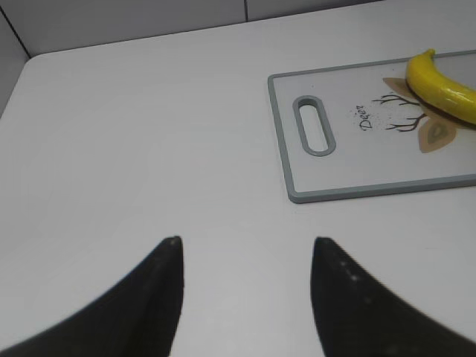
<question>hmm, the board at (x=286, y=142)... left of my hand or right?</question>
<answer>Right</answer>
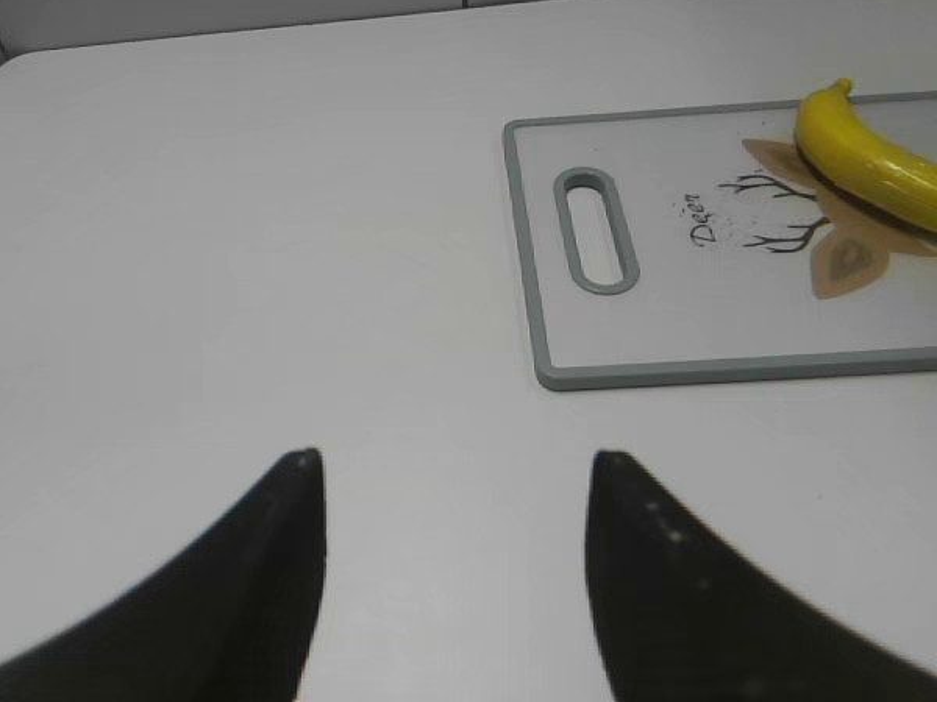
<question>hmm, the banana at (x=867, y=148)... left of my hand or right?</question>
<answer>Right</answer>
